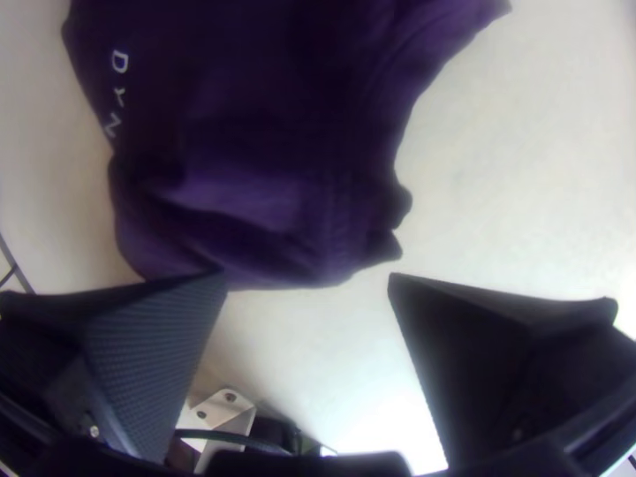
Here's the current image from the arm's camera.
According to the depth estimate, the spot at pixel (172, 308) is 7.5 cm from the camera.
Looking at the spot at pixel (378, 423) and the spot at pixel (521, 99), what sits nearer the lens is the spot at pixel (521, 99).
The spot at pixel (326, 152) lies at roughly 11.9 cm from the camera.
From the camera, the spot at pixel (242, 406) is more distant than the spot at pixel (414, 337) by 8.8 cm.
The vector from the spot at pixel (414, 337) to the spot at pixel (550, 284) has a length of 13.6 cm.
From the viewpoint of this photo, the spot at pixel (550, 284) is 15.8 cm away.
